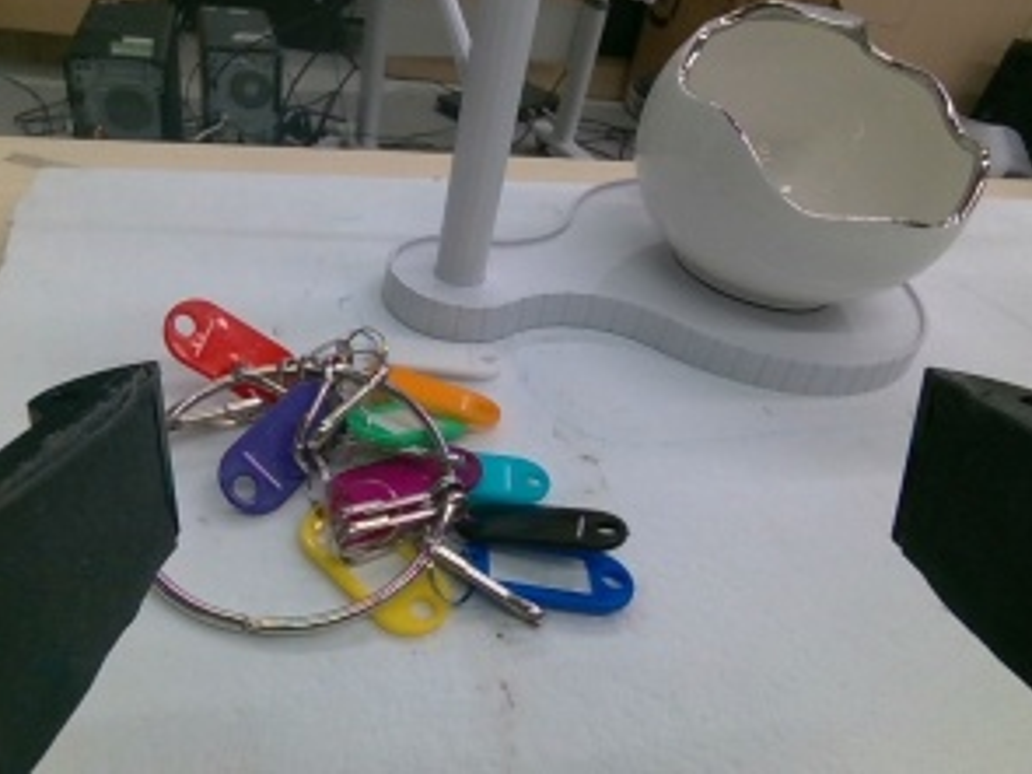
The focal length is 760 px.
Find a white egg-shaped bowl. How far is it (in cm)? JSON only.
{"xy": [809, 159], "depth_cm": 36.4}
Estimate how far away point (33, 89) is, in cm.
205.1
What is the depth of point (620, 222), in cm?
37.2
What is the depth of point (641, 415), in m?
0.28
